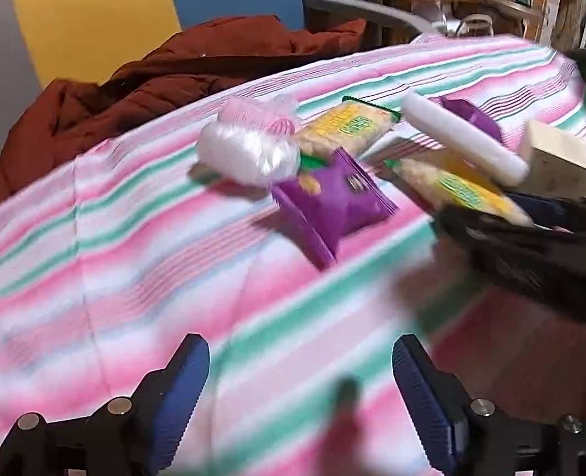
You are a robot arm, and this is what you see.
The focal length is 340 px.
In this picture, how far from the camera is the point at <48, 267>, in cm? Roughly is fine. Around 20 cm.
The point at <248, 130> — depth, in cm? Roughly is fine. Around 22 cm.
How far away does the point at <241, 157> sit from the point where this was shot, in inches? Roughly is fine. Around 8 in.
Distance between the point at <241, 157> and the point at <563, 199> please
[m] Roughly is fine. Around 0.21 m.
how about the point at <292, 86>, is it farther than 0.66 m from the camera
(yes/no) No.
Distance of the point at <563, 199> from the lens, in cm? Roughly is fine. Around 16 cm.
